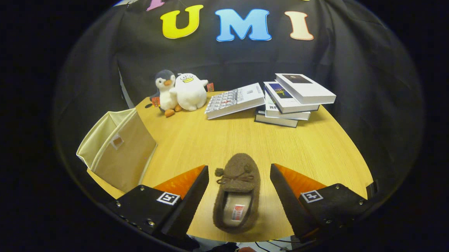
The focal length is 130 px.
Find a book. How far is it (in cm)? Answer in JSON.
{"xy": [235, 100], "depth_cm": 47.7}
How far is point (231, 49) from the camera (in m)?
0.676
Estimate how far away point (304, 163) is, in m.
0.299
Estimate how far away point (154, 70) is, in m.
0.700
